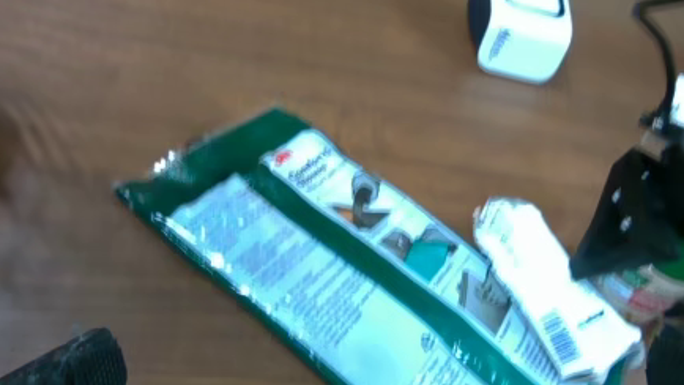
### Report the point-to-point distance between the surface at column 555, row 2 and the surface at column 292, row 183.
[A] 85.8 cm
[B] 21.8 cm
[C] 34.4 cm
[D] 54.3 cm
C

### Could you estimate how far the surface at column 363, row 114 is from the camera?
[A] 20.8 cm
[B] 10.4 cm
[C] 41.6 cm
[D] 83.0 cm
C

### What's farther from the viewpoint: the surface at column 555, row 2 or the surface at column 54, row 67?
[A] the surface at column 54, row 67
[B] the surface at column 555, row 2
B

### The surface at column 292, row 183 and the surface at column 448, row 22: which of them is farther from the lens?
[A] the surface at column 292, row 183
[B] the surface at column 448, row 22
B

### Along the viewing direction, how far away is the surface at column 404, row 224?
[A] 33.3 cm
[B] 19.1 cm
A

